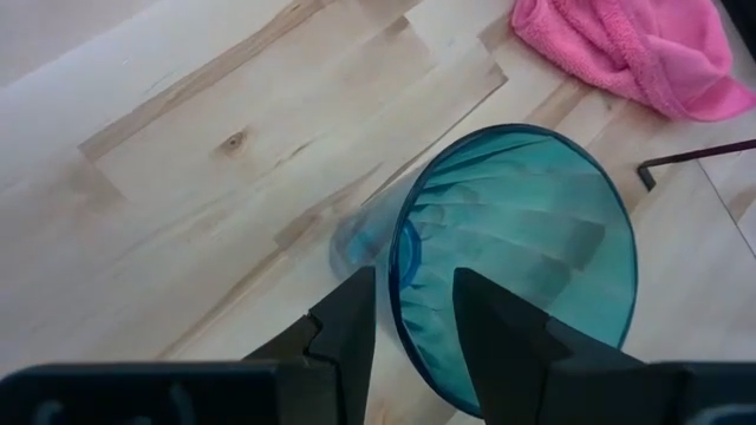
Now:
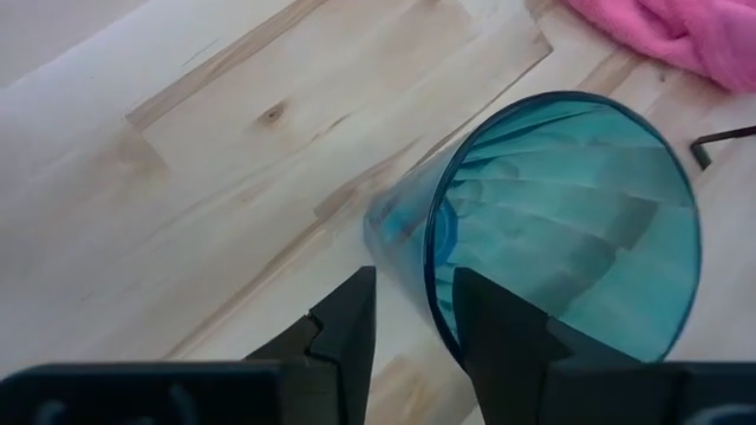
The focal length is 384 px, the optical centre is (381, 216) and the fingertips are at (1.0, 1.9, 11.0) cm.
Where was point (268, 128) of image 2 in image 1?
[229, 155]
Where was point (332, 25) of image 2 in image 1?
[294, 55]
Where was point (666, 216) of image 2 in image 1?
[610, 238]
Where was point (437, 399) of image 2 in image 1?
[405, 421]
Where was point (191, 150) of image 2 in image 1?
[149, 179]
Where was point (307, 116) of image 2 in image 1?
[269, 143]
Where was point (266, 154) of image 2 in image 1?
[227, 181]
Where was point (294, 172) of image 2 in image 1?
[256, 199]
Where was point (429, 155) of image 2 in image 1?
[390, 181]
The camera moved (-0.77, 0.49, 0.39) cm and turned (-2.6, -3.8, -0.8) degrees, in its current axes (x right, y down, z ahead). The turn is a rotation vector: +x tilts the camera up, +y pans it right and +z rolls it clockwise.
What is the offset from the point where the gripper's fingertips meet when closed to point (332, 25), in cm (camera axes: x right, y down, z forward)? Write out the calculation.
In image 1: (294, 55)
Lens distortion: small
Without the rotation = (294, 55) rotated by (2.6, 3.8, 0.8) degrees = (321, 35)
Shift in x = 321 - 332 = -11 px
Pixels from centre = 321 - 381 = -60 px
Depth = (focal length * move right - pixels from centre * move ahead) / shift = (384 * (-0.77) - (-60) * 0.39) / (-11) = (-295.68 - (-23.4)) / (-11) = -272.28 / (-11) = 24.8 cm
Right of the camera = (x - centre x) * depth / focal length = (332 - 381) * 24.8 / 384 = -3.2 cm
Down from the camera = (y - centre y) * depth / focal length = (25 - 216) * 24.8 / 384 = -12.3 cm
Offset = (right, down, depth) - fingertips = (-3.2, -12.3, 24.8) - (1.0, 1.9, 11.0) = (-4.2, -14.2, 13.8) cm
Is that point where the fingertips would close? no
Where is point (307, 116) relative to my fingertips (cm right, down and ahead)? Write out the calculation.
In image 1: (269, 143)
Lens distortion: small
Without the rotation = (269, 143) rotated by (2.6, 3.8, 0.8) degrees = (296, 125)
Shift in x = 296 - 307 = -11 px
Pixels from centre = 296 - 381 = -85 px
Depth = (focal length * move right - pixels from centre * move ahead) / shift = (384 * (-0.77) - (-85) * 0.39) / (-11) = (-295.68 - (-33.15)) / (-11) = -262.53 / (-11) = 23.9 cm
Right of the camera = (x - centre x) * depth / focal length = (307 - 381) * 23.9 / 384 = -4.6 cm
Down from the camera = (y - centre y) * depth / focal length = (116 - 216) * 23.9 / 384 = -6.2 cm
Offset = (right, down, depth) - fingertips = (-4.6, -6.2, 23.9) - (1.0, 1.9, 11.0) = (-5.6, -8.1, 12.9) cm
Is that point where the fingertips would close? no
